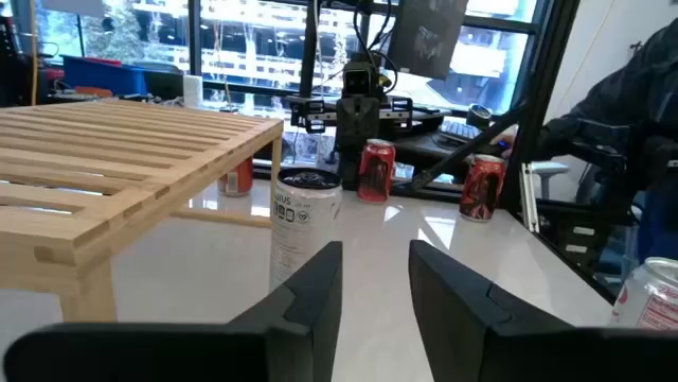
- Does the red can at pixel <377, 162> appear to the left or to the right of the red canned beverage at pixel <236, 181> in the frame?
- Right.
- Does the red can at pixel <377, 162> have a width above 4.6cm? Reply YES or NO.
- YES.
